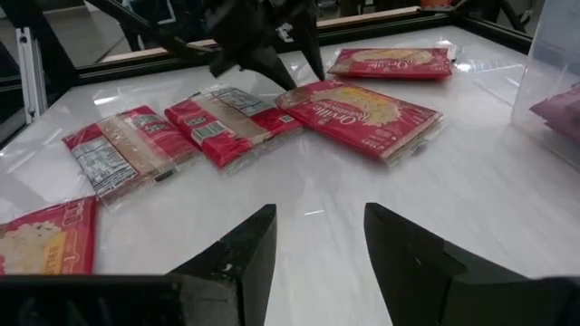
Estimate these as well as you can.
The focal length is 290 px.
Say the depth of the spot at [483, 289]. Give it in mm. about 48 mm
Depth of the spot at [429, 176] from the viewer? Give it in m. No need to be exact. about 0.24 m
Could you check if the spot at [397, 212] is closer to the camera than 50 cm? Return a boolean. true
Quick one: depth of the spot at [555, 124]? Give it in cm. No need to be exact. about 25 cm
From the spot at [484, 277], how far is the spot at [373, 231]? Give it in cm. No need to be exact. about 4 cm
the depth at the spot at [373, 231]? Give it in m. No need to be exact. about 0.09 m
